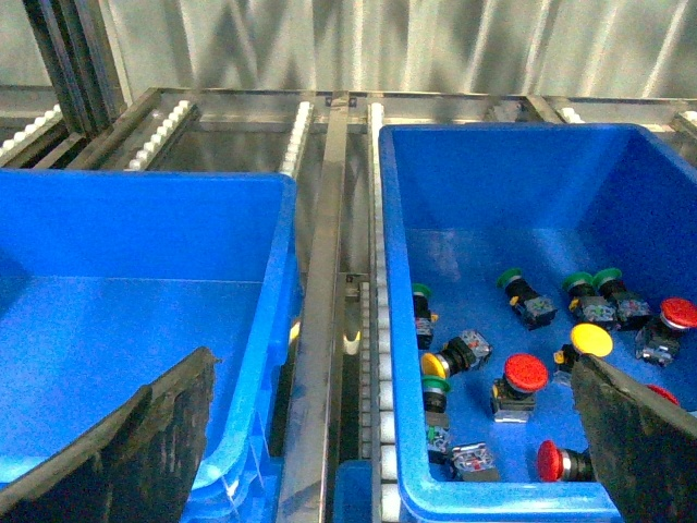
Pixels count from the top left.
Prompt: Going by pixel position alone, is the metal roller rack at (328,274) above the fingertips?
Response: Yes.

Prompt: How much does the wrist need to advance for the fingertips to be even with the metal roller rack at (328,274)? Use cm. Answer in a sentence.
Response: The gripper's remaining advance to be level with the metal roller rack at (328,274) is 39.1 cm.

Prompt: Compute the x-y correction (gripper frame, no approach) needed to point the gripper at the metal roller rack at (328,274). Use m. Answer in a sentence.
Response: The in-plane displacement from the gripper axis to the metal roller rack at (328,274) amounts to 0.033 m to the left and 0.210 m down.

